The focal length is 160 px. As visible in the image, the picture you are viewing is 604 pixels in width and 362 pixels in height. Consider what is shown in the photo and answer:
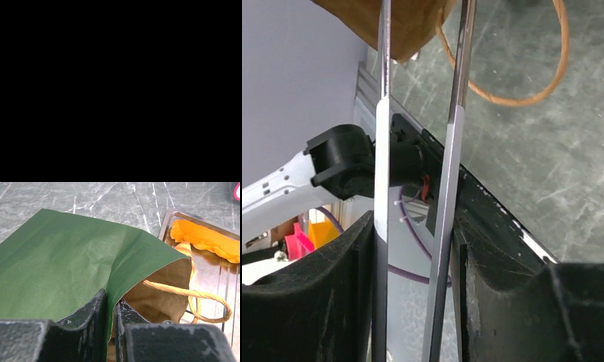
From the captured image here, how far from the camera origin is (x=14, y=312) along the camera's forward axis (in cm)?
23.1

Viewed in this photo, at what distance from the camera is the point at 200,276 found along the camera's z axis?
388 millimetres

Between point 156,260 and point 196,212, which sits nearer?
point 156,260

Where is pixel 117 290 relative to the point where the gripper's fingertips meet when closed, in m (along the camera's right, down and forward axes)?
(0.008, -0.004, -0.026)

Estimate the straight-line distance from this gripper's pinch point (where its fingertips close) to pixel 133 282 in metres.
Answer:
0.04

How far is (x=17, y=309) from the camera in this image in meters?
0.23

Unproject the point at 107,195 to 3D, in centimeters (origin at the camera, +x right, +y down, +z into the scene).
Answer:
(-3.5, -20.8, 43.8)

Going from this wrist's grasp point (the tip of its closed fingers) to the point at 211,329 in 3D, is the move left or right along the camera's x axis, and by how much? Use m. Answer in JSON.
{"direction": "right", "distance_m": 0.030}

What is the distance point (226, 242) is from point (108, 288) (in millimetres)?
378

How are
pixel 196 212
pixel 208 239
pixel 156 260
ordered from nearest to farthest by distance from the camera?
pixel 156 260 < pixel 208 239 < pixel 196 212

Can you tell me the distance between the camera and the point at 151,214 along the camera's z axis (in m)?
0.43

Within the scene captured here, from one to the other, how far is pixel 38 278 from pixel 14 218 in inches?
8.33

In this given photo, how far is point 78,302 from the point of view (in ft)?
0.80

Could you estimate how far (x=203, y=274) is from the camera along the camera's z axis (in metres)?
0.39

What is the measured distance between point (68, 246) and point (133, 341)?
275 mm

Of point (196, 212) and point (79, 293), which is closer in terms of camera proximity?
point (79, 293)

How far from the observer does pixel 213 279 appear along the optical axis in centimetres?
39.0

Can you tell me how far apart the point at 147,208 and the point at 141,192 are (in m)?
0.06

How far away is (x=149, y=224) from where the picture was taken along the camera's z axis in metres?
0.42

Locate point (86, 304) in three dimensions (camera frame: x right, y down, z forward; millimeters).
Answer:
(-21, 21, 102)

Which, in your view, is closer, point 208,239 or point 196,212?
point 208,239

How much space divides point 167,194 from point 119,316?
1.577 feet

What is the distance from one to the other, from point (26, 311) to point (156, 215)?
375 mm

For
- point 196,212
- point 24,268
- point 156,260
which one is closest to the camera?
point 156,260

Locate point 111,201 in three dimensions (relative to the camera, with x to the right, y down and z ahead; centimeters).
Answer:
(-2.4, -18.6, 43.1)

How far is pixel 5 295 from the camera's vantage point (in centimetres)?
24.4

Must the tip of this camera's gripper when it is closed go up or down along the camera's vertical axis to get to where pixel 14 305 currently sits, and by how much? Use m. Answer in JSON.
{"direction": "down", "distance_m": 0.032}
